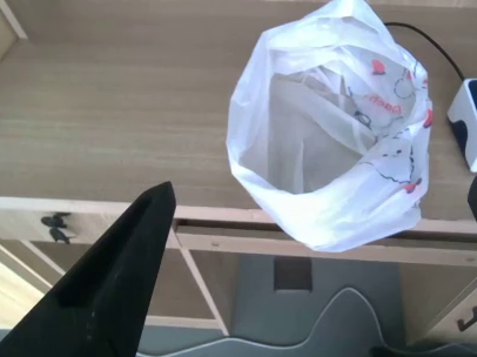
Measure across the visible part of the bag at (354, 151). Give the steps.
Actual size: about 30.0 cm
Opposite edges: (257, 41), (416, 221)
Size in pixels = sqrt((416 - 257)^2 + (221 - 41)^2) = 240 px
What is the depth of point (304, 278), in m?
1.166
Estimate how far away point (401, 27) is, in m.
0.692
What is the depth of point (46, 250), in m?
0.694
